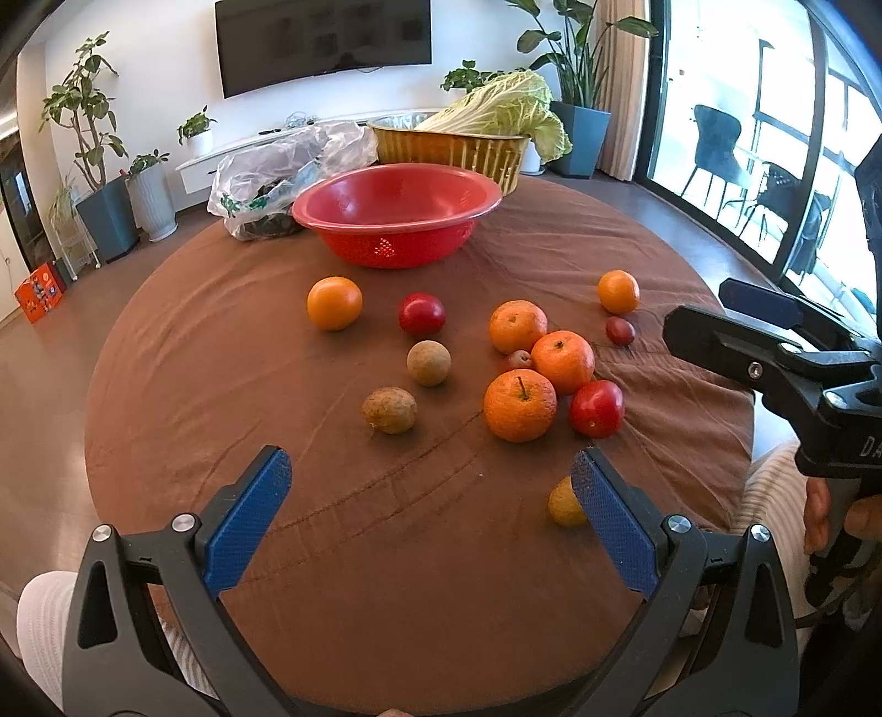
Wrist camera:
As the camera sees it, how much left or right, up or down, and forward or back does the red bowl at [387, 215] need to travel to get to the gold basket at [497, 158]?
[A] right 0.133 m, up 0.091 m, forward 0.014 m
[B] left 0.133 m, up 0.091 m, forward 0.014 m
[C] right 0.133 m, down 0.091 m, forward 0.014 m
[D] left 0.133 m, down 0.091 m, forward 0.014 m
[A] right 0.133 m, up 0.091 m, forward 0.014 m
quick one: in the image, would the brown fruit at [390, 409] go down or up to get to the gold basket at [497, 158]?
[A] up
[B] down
[A] up
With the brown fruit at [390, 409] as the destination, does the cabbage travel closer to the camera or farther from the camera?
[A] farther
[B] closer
[B] closer
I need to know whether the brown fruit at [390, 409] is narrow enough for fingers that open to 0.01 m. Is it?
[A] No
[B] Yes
[A] No
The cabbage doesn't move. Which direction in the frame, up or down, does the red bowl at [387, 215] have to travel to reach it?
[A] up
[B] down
[A] up
